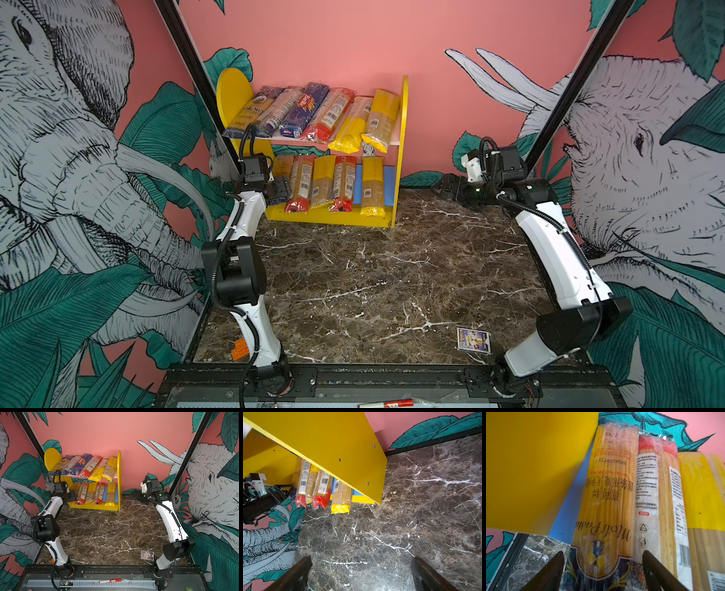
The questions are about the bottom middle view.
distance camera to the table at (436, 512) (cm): 34.0
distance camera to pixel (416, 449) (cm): 41.8
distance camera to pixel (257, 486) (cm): 40.9
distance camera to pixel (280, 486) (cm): 43.3
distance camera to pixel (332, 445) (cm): 19.6
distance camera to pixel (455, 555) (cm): 29.4
